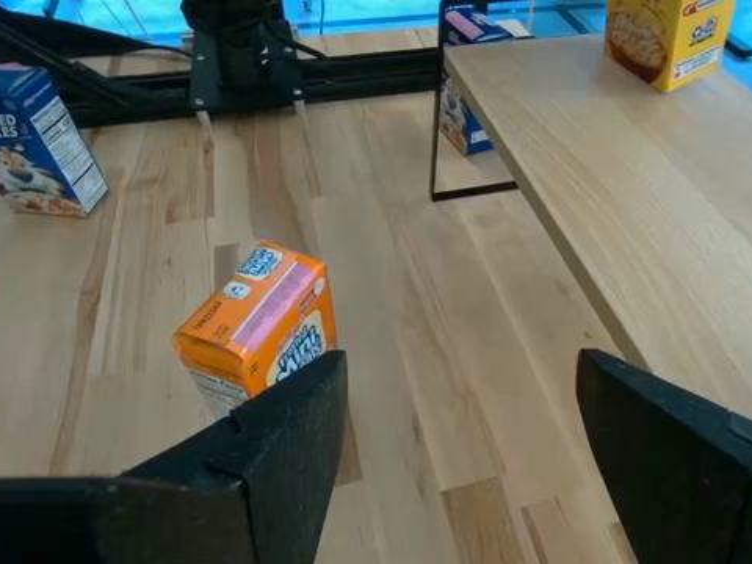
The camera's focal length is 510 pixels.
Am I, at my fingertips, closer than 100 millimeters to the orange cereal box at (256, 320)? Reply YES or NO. NO.
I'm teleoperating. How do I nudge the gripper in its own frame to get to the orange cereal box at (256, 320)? Left 88 millimeters, down 45 millimeters, forward 121 millimeters.
